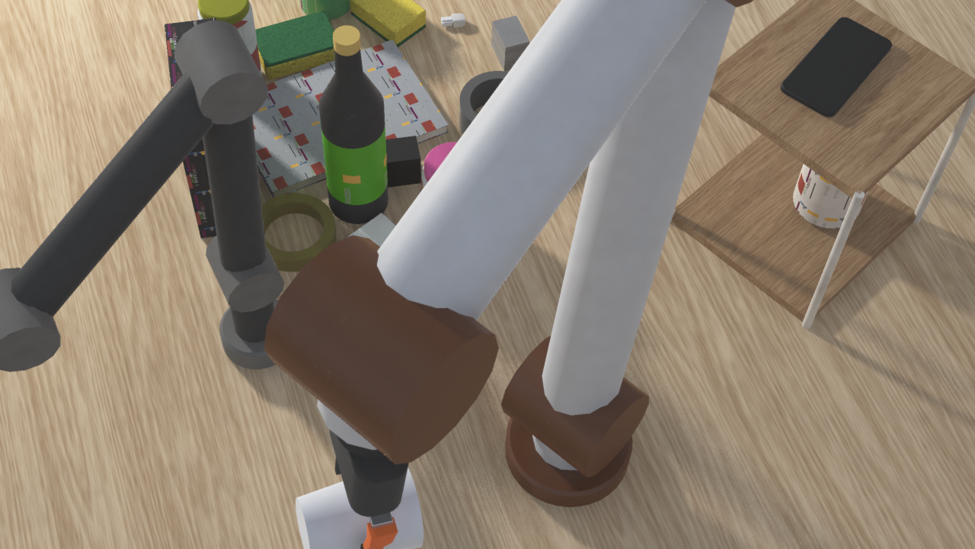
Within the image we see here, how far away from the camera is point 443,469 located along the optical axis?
63.30 inches

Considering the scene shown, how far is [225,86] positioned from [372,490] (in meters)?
0.427

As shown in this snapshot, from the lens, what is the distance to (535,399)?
149.6 centimetres

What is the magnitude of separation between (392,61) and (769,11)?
54.7 cm

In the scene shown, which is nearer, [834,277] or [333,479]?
[333,479]

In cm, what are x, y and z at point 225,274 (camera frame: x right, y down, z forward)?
(-28.5, 0.0, 154.2)

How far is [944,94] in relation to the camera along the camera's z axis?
159.7cm

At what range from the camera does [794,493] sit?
1.604m

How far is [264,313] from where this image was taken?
1.614 metres

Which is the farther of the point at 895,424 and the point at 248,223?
the point at 895,424

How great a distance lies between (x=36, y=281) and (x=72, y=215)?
0.068 metres

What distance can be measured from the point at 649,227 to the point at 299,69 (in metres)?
0.829

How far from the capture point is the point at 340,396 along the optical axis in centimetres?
93.3

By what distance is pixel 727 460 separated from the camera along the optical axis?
5.332 feet

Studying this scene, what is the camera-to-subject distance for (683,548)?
61.52 inches

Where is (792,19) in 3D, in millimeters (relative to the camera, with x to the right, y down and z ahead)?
(355, -297, 1655)
